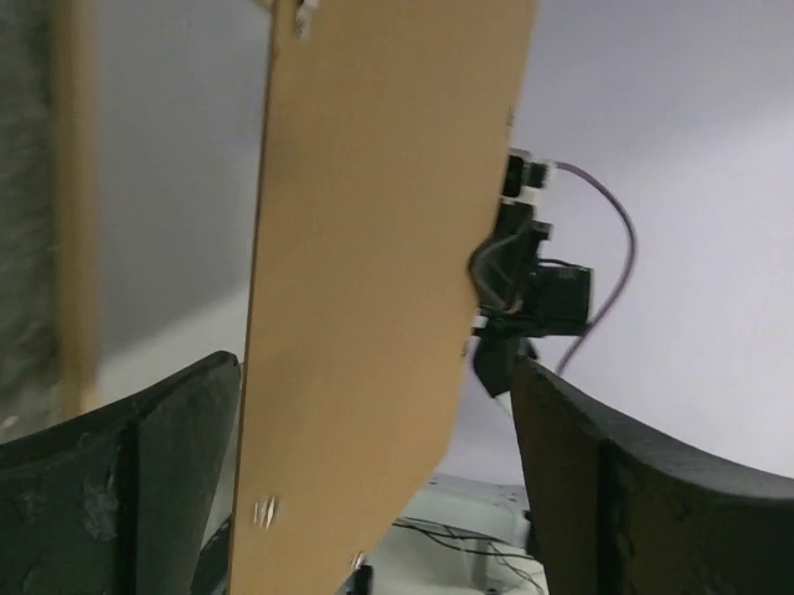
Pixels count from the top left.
The brown backing board near (393,89) is at a depth of 0.25 metres.
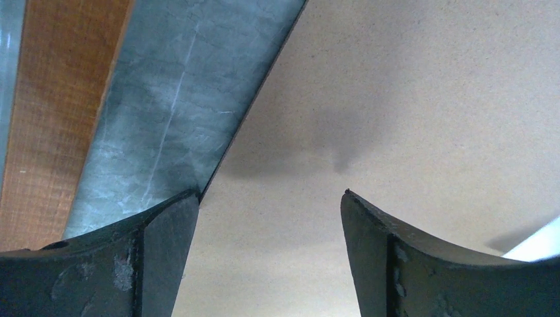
The brown backing board near (72,35) is at a depth of 0.07 metres.
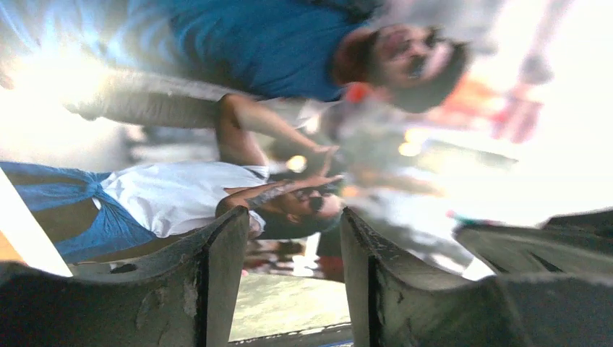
The blue shirt near (254,46) is at a depth of 0.14 metres.
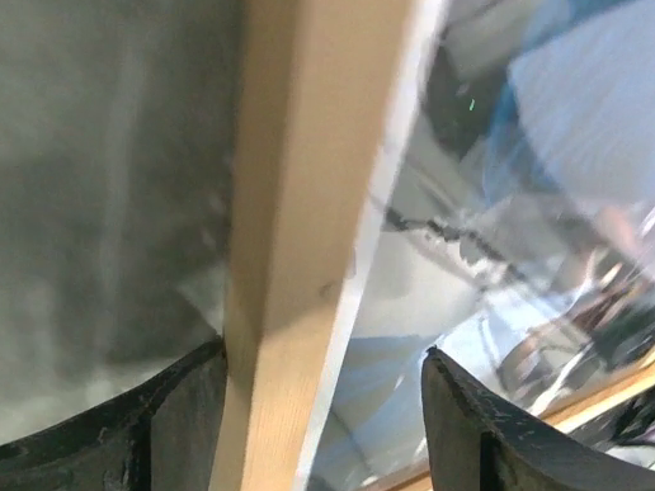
The wood strip near (326,31) is at a depth of 0.09 metres.
